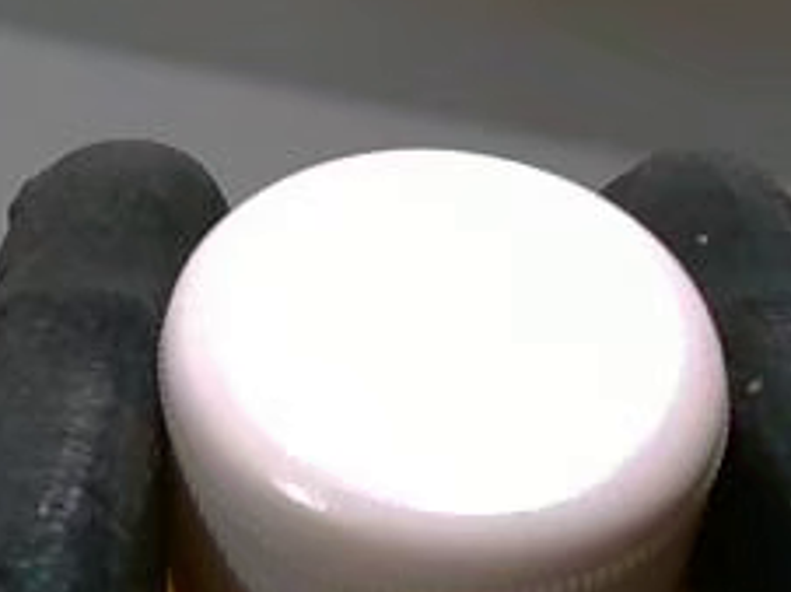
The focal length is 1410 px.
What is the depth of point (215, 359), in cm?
6.7
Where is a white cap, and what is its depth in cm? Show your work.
Position in the image: (446, 376)
Edges: (176, 451), (719, 451)
Span in the image = 719 - 176 = 543 px
Real span ≈ 2.5 cm
Distance = focal length × real span / span in the image = 1410 × 2.5 / 543 = 6.5 cm
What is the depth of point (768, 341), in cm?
7.0
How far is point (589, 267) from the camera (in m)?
0.072
